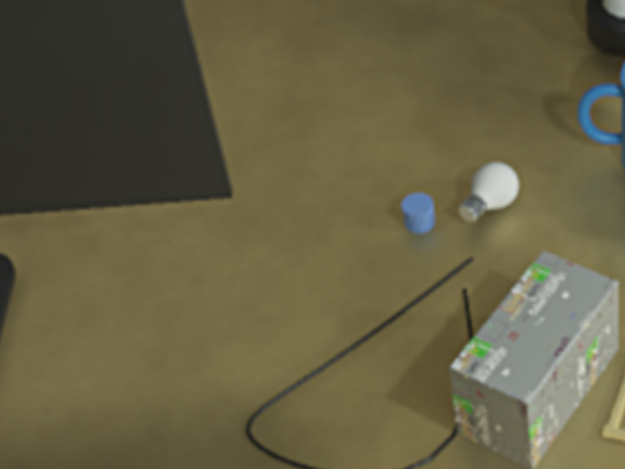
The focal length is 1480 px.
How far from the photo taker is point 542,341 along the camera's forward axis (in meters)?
1.01

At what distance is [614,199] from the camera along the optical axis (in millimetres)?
1198

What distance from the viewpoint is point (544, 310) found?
102.9 cm

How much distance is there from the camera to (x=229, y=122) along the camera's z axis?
1332mm
